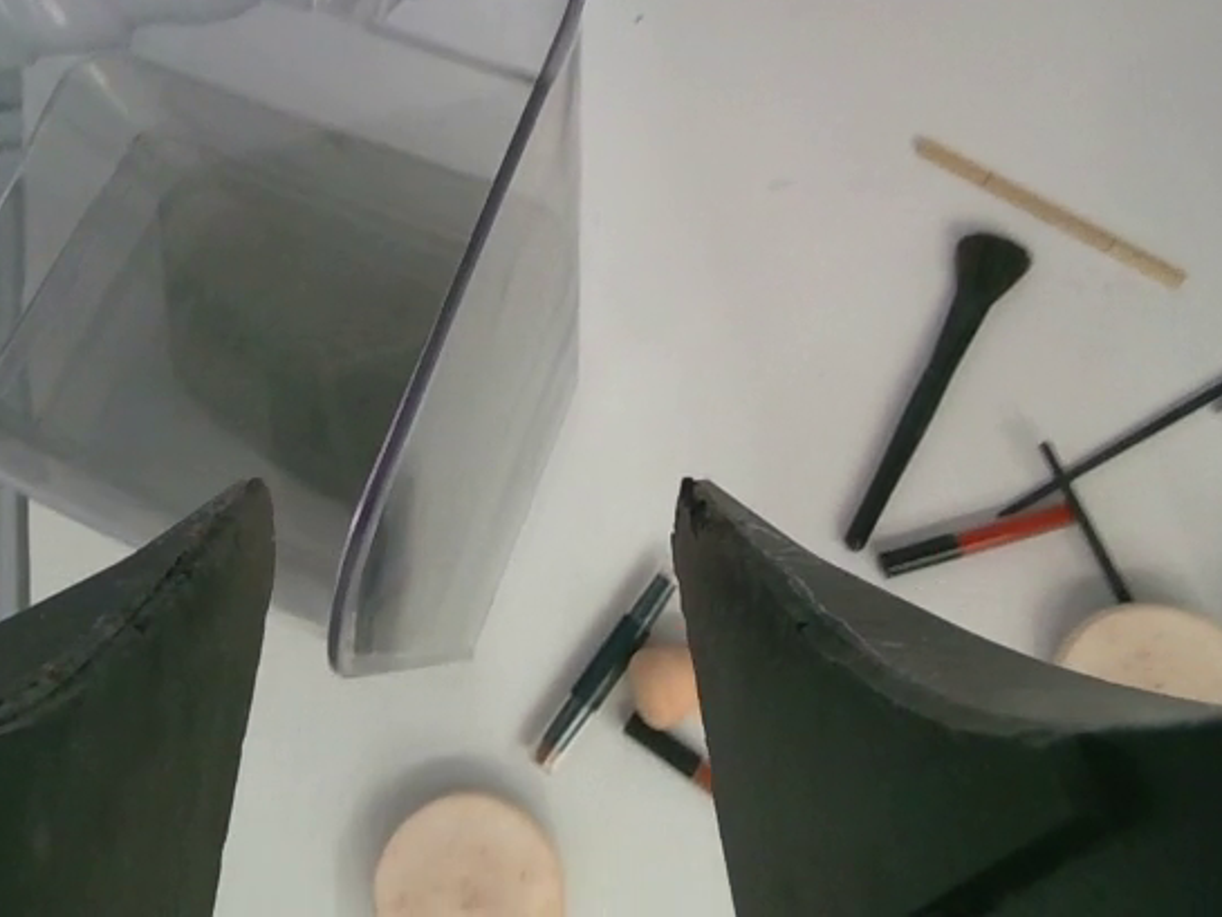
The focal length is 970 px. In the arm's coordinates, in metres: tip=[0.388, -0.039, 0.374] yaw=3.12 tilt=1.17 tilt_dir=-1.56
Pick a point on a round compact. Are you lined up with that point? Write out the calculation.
Round compact: pixel (467, 862)
Going straight down, the gripper lands at: (550, 619)
Gap right in the picture ≈ -0.042 m
Gap up in the picture ≈ -0.112 m
Picture right, in the arm's axes = (cos(yaw), sin(yaw)) = (cos(3.12), sin(3.12)) = (-1.000, 0.022)
Picture up, in the arm's axes = (-sin(yaw), cos(yaw)) = (-0.022, -1.000)
Move = gap right * picture right + gap up * picture up = -0.042 * (-1.000, 0.022) + (-0.112) * (-0.022, -1.000) = (0.044, 0.111) m
Target = tip + move = (0.388, -0.039) + (0.044, 0.111) = (0.432, 0.072) m
Length of the move = sqrt(0.044^2 + 0.111^2) = 0.119 m
Lined up (within 0.02 m)? 0.119 >= 0.02, so no
